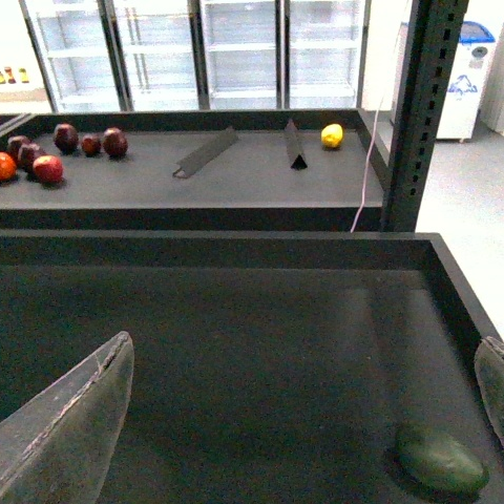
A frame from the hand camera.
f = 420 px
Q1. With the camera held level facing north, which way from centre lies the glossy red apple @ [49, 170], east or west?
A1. west

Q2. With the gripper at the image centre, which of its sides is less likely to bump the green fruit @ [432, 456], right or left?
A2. left

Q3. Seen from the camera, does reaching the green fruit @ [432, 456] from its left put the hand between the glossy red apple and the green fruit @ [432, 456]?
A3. yes

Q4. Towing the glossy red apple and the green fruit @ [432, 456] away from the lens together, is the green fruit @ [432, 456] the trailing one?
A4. yes

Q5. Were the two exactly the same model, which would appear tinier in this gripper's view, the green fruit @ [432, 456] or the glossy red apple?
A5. the glossy red apple

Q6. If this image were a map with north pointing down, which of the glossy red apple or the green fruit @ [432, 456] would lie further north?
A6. the green fruit

